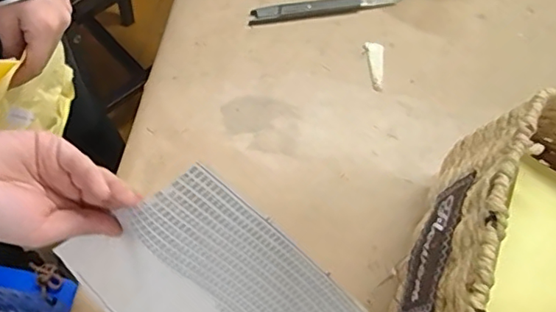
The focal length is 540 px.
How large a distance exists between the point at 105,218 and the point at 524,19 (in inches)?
19.62

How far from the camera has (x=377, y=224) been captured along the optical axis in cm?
50.7

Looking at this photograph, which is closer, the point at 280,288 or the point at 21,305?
the point at 280,288

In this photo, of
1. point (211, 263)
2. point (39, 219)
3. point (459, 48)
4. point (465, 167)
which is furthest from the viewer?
point (459, 48)

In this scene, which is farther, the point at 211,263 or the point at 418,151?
the point at 418,151

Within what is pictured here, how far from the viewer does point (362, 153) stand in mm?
532

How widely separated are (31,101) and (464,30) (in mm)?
473

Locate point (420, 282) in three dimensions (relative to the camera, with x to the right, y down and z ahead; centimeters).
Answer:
(9.1, 8.1, 38.4)

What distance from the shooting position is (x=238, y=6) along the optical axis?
58.9 centimetres

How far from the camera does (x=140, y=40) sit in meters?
1.412

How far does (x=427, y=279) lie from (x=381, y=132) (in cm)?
20.2

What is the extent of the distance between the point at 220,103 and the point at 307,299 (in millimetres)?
212

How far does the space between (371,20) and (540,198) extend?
27.3 centimetres

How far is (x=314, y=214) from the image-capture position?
505 millimetres

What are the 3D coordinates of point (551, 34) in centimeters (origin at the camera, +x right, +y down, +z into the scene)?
(29.2, -13.4, 61.5)

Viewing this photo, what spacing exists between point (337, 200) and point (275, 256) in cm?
14.3

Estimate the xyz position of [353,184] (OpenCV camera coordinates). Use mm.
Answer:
(67, 24, 519)

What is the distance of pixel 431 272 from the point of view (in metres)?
0.370

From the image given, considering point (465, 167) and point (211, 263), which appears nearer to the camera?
point (211, 263)

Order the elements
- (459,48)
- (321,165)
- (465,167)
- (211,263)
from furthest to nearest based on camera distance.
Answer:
1. (459,48)
2. (321,165)
3. (465,167)
4. (211,263)

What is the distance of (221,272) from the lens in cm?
38.7

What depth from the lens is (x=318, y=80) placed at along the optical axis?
0.566m

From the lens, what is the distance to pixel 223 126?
1.726 feet
